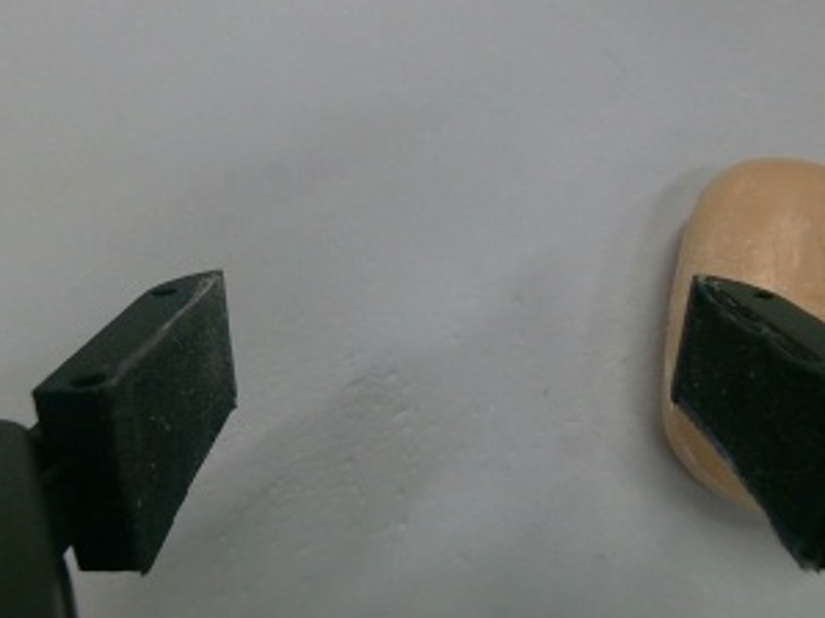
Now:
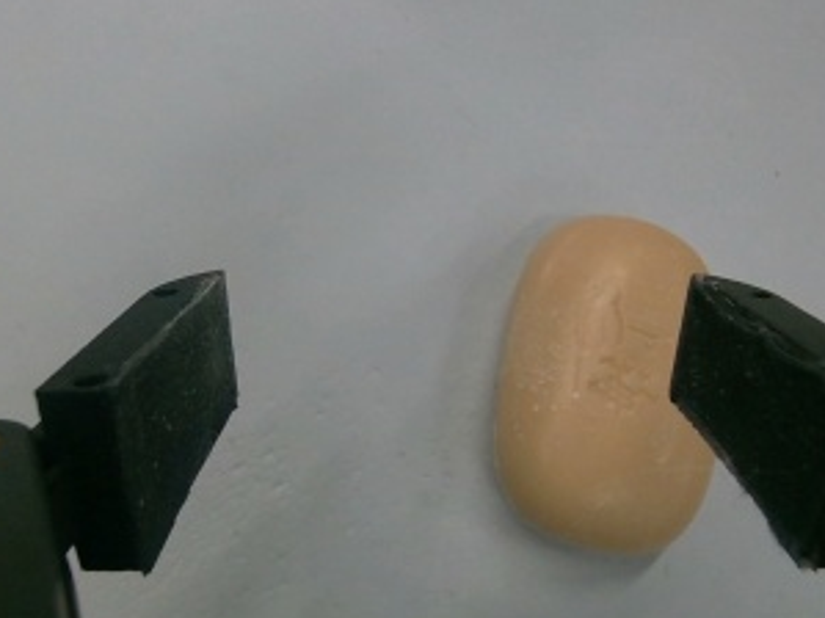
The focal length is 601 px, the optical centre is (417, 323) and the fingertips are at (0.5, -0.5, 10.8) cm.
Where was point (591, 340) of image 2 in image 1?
[794, 274]
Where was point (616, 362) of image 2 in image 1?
out of view
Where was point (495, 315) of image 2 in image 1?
[651, 260]
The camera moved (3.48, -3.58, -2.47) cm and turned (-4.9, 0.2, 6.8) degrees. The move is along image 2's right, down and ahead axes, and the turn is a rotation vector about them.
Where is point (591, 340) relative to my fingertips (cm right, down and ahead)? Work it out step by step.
Same point in image 1: (794, 274)
Lens distortion: small
With the camera's turn undone = (794, 274) rotated by (4.9, -0.2, -6.8) degrees = (785, 177)
Disparity in x = 785 - 591 = 194 px
Pixels from centre = 785 - 417 = 368 px
Depth = (focal length * move right - pixels from centre * move ahead) / disparity = (601 * 3.48 - 368 * (-2.47)) / 194 = (2091.48 - (-908.96)) / 194 = 3000.44 / 194 = 15.5 cm
Right of the camera = (x - centre x) * depth / focal length = (591 - 417) * 15.5 / 601 = 4.5 cm
Down from the camera = (y - centre y) * depth / focal length = (340 - 323) * 15.5 / 601 = 0.4 cm
Offset = (right, down, depth) - fingertips = (4.5, 0.4, 15.5) - (0.5, -0.5, 10.8) = (4.0, 0.9, 4.7) cm
If I closed now, would that point be between the fingertips? no
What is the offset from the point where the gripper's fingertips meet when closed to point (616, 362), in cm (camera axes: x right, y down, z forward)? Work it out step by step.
Same point in image 1: out of view, so can't triangulate
Depth by eye: about 15.1 cm
Right of the camera = (x - centre x) * depth / focal length = (616 - 417) * 15.1 / 601 = 5.0 cm
Down from the camera = (y - centre y) * depth / focal length = (362 - 323) * 15.1 / 601 = 1.0 cm
Offset = (right, down, depth) - fingertips = (5.0, 1.0, 15.1) - (0.5, -0.5, 10.8) = (4.5, 1.5, 4.3) cm
If I closed now, would that point be between the fingertips? no
